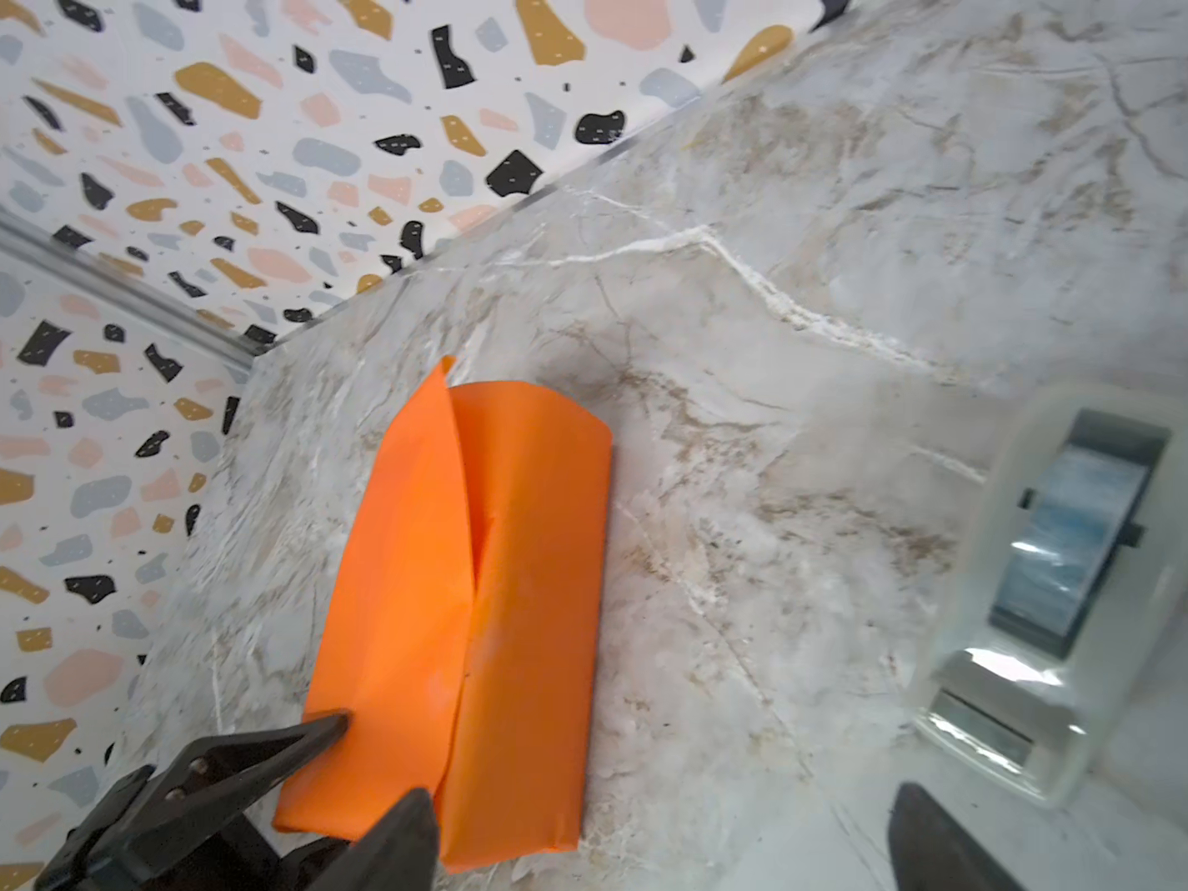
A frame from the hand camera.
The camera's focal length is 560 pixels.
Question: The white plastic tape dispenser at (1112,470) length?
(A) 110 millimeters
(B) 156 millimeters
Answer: (A) 110 millimeters

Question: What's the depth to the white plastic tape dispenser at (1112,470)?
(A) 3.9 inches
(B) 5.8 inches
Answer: (B) 5.8 inches

